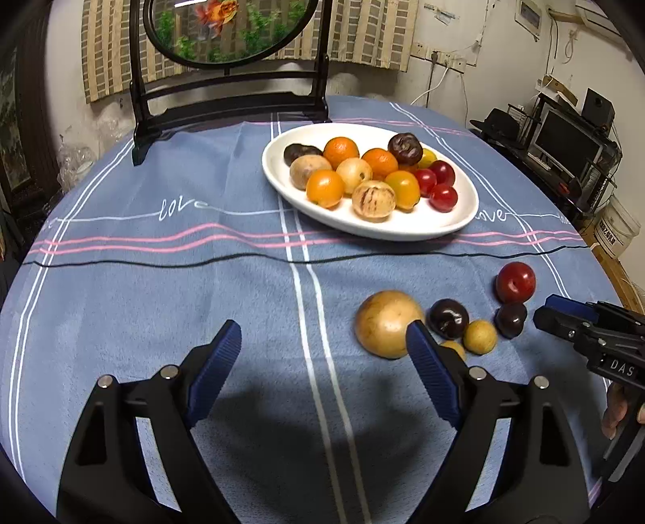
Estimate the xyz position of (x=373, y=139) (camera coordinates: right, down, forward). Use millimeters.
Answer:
(77, -176, 344)

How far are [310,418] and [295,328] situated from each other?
0.061 meters

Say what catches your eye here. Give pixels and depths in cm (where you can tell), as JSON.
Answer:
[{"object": "large tan fruit", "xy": [385, 322], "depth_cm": 13.9}, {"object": "white oval plate", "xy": [464, 220], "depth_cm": 20.1}, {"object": "round goldfish panel", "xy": [226, 28]}, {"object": "red plum", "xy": [515, 282], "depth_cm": 16.4}]

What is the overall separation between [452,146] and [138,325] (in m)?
0.530

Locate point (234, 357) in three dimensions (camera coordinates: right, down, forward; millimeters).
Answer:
(-40, 47, 102)

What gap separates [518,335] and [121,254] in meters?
0.372

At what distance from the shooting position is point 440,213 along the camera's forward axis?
0.834 feet

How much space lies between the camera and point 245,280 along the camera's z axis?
0.577ft

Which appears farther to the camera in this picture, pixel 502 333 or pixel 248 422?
pixel 502 333

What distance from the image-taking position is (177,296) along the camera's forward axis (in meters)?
0.164

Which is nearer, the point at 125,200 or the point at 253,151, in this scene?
the point at 125,200

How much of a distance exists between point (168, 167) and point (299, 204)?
0.774ft

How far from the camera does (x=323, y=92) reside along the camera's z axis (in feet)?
1.274

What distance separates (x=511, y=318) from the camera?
0.153 m

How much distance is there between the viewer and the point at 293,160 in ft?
0.893

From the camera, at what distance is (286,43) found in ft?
1.004

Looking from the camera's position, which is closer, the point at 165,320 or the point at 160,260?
the point at 165,320

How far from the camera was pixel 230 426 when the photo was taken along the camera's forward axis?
110mm
